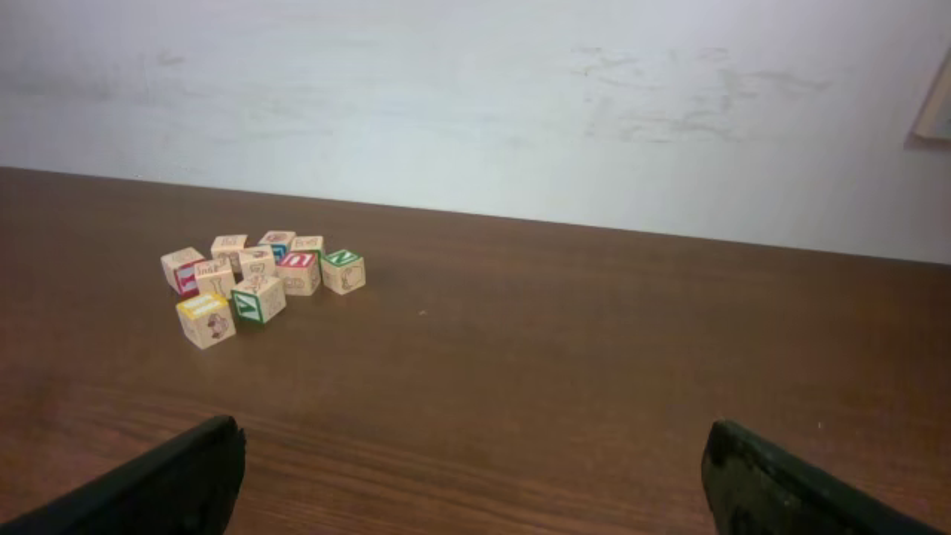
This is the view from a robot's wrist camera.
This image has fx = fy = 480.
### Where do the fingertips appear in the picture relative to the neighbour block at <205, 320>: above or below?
below

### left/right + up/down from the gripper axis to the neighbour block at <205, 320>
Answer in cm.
left 21.2 cm, down 12.6 cm

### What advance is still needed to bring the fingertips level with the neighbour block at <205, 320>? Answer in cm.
25.4 cm

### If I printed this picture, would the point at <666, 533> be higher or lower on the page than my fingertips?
lower

